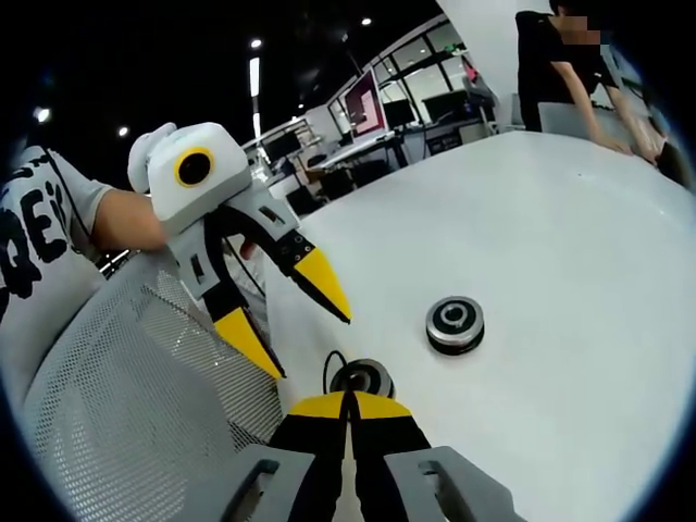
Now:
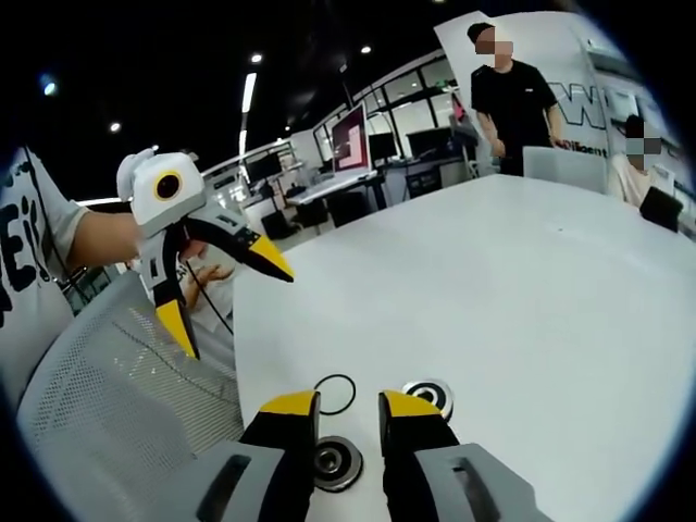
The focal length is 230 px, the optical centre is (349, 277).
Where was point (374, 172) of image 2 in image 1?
[392, 132]
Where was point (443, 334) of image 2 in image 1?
[468, 263]
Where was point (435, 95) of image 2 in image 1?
[445, 59]
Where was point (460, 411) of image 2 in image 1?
[491, 332]
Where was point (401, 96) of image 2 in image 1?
[411, 63]
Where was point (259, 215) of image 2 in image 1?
[283, 192]
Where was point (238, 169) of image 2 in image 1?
[256, 151]
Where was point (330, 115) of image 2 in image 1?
[342, 89]
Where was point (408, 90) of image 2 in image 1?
[417, 57]
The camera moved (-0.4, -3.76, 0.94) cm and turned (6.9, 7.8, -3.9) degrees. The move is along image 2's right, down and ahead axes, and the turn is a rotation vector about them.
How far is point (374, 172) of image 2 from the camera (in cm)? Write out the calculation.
In image 1: (392, 132)
Lens distortion: too large to triangulate
Estimated depth ≈ 63.8 cm
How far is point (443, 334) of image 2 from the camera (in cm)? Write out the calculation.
In image 1: (468, 263)
Lens distortion: too large to triangulate
Estimated depth ≈ 21.2 cm
